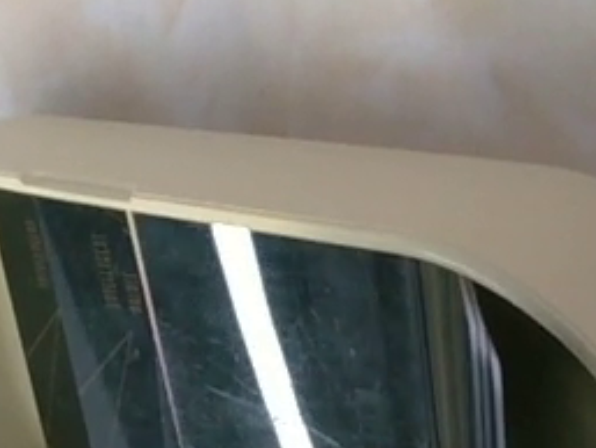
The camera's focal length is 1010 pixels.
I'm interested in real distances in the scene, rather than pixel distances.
How far would I have to move to get from the spot at pixel <332, 121> to the spot at pixel <263, 172> in a straight line? No need to be exact. Use a full sentence.
=> The actual distance between the spot at pixel <332, 121> and the spot at pixel <263, 172> is close to 3 cm.
So which is further, the spot at pixel <585, 307> or the spot at pixel <263, 172>? Use a full sentence.
=> Comparing the spot at pixel <585, 307> with the spot at pixel <263, 172>, the object at greater depth is the spot at pixel <263, 172>.
How much distance separates the camera from the spot at pixel <70, 17>? No need to be exact. Use a full sentence.
=> Along the camera's viewing axis, the spot at pixel <70, 17> is 21 cm out.
Give me the range from the camera to the spot at pixel <560, 237>. No need to be exact. Use a full sentence.
=> In this image, the depth of the spot at pixel <560, 237> is roughly 12 cm.
how far away is the spot at pixel <332, 121> from the camera in this shot
No need to be exact. Use a full sentence.
=> From the lens, the spot at pixel <332, 121> is about 17 cm away.
What is the depth value of the spot at pixel <54, 358>? No need to be exact. Use a full sentence.
=> The camera is separated from the spot at pixel <54, 358> by 23 cm.
Checking: how far is the spot at pixel <242, 309> from my camera right now? No need to be exact. Use a full sentence.
=> The camera is separated from the spot at pixel <242, 309> by 17 cm.
